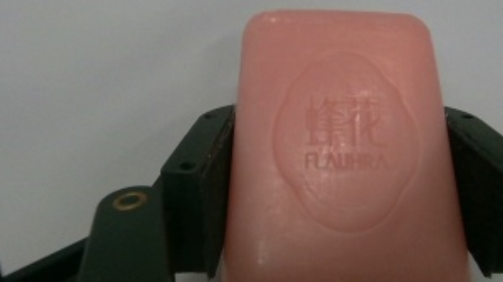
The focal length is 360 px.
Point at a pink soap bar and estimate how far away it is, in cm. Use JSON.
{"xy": [346, 242], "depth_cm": 6.9}
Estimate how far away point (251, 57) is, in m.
0.08
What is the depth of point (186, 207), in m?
0.07
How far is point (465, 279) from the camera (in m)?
0.07
